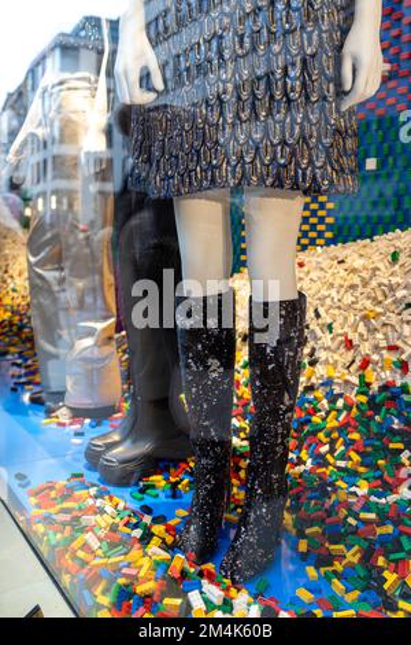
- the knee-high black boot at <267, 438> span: 0.49 m
